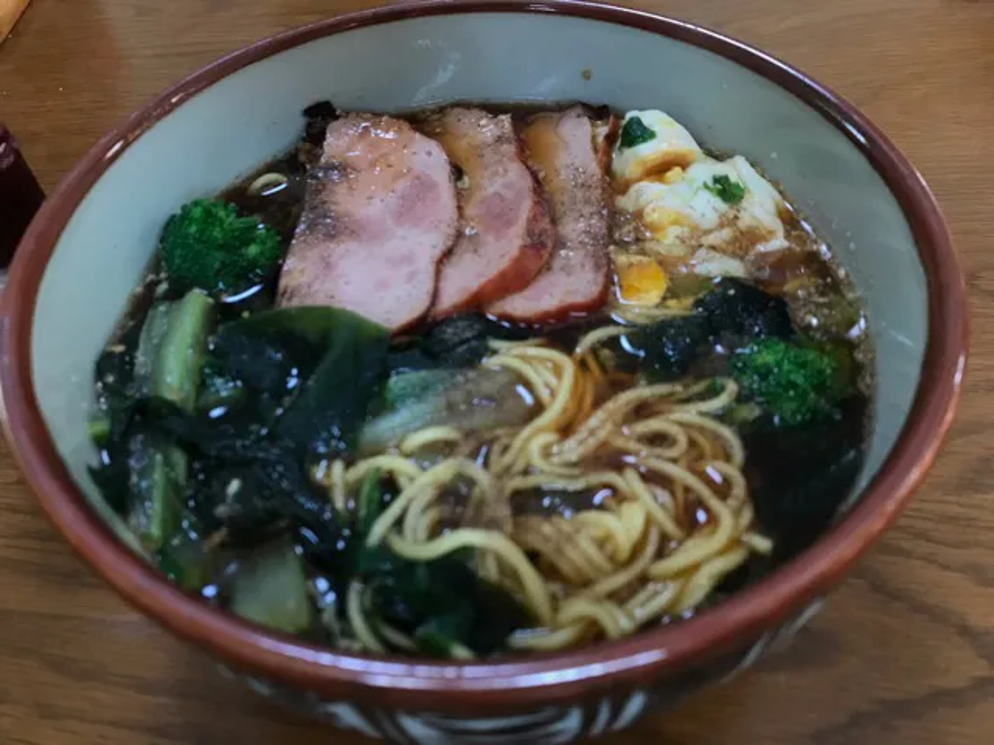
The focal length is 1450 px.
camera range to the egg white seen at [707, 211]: 13 in
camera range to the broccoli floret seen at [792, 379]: 11 in
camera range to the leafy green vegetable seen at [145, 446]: 11 in
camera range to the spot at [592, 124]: 13 in
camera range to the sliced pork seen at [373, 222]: 13 in
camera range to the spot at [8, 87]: 15 in
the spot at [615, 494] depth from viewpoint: 11 in
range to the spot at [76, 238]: 11 in
